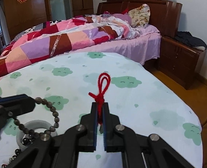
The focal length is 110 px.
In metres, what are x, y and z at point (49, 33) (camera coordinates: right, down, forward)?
(-0.515, -0.487, 0.915)

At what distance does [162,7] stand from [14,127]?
1651 millimetres

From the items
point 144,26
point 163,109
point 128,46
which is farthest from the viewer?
point 144,26

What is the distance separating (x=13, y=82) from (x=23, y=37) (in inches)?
34.78

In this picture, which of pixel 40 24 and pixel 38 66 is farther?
pixel 40 24

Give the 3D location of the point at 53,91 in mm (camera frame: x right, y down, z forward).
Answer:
(-119, 20, 247)

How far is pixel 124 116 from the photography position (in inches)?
7.39

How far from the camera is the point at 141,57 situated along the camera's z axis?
111.2 centimetres

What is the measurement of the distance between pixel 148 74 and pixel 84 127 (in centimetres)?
23.7

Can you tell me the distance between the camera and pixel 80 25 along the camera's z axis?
1.035m

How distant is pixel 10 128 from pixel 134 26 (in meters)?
1.505

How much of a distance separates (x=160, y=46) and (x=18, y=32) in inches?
130.15

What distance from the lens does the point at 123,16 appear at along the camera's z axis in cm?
125.1

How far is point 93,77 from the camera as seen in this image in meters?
0.279

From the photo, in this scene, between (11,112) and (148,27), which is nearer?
(11,112)

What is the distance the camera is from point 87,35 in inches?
36.09

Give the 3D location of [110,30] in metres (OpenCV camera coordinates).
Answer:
(0.070, -0.523, 1.015)

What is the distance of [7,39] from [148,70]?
5029 mm

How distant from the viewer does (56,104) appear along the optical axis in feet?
0.711

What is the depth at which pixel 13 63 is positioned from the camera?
2.039 feet

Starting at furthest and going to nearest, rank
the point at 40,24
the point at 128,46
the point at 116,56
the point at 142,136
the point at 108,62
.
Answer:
the point at 40,24
the point at 128,46
the point at 116,56
the point at 108,62
the point at 142,136

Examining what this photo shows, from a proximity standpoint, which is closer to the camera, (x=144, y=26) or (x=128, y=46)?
(x=128, y=46)

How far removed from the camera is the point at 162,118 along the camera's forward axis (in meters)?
0.169
